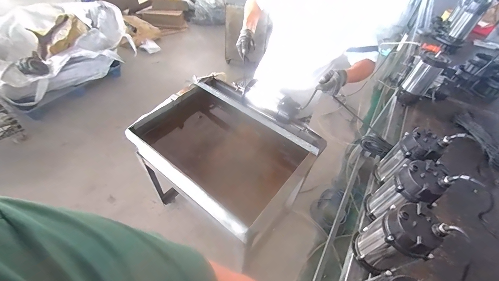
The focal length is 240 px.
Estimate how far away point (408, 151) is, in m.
0.827
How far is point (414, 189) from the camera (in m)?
0.718
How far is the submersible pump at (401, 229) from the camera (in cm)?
68.0
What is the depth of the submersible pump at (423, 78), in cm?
127.3
